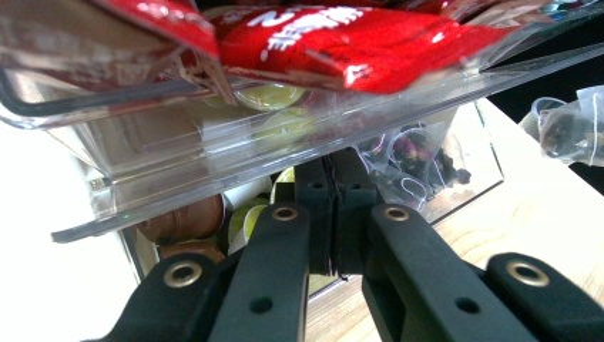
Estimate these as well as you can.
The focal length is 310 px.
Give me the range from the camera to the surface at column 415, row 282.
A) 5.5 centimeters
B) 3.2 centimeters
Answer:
A)
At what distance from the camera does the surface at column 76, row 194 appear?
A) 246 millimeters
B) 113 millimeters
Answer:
A)
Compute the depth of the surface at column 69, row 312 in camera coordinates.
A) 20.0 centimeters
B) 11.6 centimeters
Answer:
A)
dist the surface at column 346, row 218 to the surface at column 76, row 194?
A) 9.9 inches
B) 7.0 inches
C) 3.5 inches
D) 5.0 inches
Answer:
A)
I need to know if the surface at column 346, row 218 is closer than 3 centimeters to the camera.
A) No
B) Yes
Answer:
A)
